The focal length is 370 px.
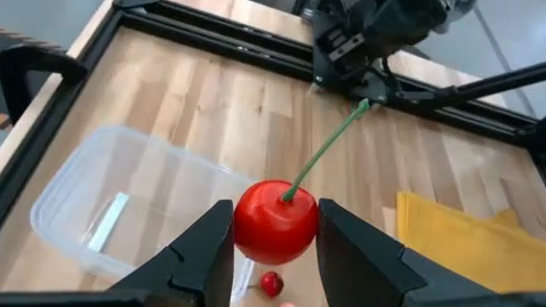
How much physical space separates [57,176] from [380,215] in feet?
1.223

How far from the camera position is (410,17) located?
40.8 centimetres

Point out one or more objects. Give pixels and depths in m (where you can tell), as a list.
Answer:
- red cherry (276, 221): 0.096 m
- wooden table (221, 106): 0.507 m
- clear tupperware (127, 215)

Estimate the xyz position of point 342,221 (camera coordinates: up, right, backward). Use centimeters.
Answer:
(-1.6, 1.6, -9.0)

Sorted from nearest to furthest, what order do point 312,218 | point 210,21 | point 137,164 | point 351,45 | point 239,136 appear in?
point 312,218, point 137,164, point 239,136, point 351,45, point 210,21

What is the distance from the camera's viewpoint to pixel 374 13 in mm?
456

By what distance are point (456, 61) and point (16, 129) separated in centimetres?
276.6

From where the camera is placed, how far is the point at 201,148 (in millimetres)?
453

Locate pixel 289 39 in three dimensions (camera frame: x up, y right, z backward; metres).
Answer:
(0.193, 0.027, -0.628)

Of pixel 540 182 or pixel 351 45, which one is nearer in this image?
pixel 351 45

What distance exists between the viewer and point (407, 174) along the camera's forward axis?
546 mm

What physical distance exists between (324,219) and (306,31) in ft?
2.116

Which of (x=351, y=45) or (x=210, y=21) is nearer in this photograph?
(x=351, y=45)

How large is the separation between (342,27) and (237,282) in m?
0.429

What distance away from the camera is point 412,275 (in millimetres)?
65

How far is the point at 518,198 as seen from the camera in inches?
23.42

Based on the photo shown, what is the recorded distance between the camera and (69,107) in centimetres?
41.5

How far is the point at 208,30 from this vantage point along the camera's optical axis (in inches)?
23.26
